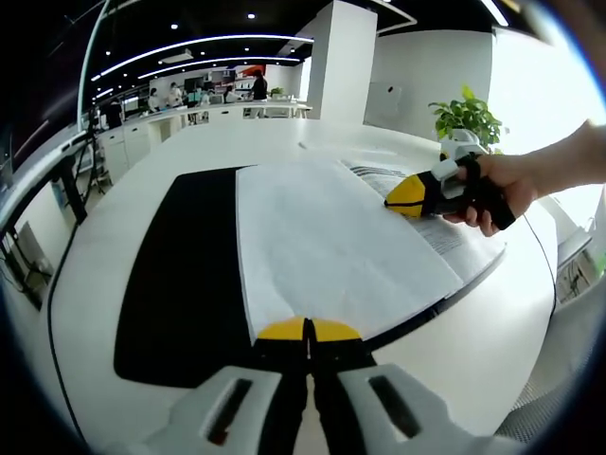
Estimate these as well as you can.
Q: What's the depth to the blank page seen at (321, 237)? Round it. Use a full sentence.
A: In camera coordinates, the blank page seen at (321, 237) has a depth of 19 centimeters.
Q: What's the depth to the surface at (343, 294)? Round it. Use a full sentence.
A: In camera coordinates, the surface at (343, 294) has a depth of 14 centimeters.
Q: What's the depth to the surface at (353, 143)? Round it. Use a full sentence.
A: In camera coordinates, the surface at (353, 143) has a depth of 55 centimeters.
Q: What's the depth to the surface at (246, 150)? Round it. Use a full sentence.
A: In camera coordinates, the surface at (246, 150) has a depth of 41 centimeters.
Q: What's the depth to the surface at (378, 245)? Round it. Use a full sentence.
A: In camera coordinates, the surface at (378, 245) has a depth of 18 centimeters.
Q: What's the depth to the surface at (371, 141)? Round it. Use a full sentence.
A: In camera coordinates, the surface at (371, 141) has a depth of 62 centimeters.
